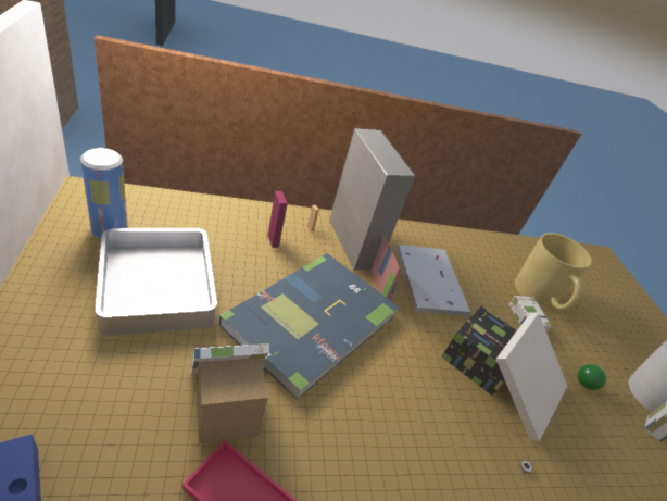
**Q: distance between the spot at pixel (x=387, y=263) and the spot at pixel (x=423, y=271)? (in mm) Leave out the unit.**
113

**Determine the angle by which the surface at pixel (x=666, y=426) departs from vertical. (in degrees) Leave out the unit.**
0

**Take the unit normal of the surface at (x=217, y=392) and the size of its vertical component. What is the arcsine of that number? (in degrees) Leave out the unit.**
90

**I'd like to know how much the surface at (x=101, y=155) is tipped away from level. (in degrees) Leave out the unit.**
0

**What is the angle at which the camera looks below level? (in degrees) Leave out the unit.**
39

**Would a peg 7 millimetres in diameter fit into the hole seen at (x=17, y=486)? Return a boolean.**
True

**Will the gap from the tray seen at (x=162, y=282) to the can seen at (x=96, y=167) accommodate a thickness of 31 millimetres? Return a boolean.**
False

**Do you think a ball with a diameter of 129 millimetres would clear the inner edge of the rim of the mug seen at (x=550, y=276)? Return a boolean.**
False

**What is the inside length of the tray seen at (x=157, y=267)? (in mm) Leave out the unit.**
161

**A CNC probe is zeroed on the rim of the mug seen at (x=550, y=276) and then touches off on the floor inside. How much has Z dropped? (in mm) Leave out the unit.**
97

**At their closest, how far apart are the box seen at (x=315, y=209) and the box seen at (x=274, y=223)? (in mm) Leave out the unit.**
70

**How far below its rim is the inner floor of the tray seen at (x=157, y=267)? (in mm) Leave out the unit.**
31

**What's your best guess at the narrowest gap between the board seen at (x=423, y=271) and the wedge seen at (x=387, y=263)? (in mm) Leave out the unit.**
39

